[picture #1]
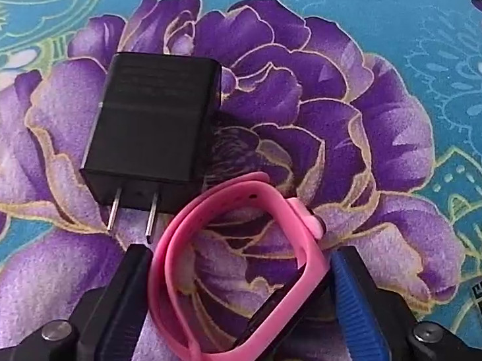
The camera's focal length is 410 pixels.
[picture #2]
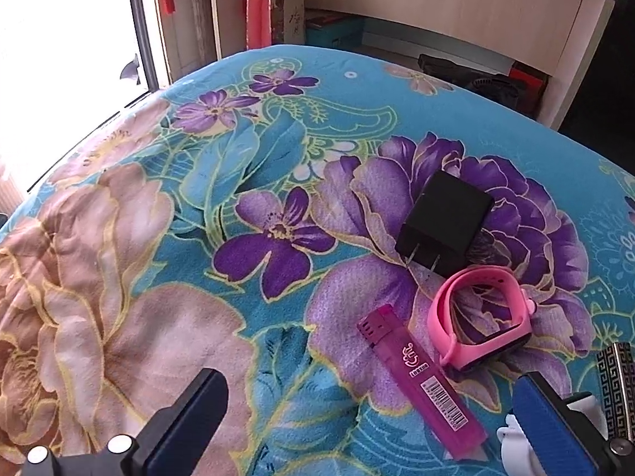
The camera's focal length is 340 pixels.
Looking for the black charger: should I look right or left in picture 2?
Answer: right
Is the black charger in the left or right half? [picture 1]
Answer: left
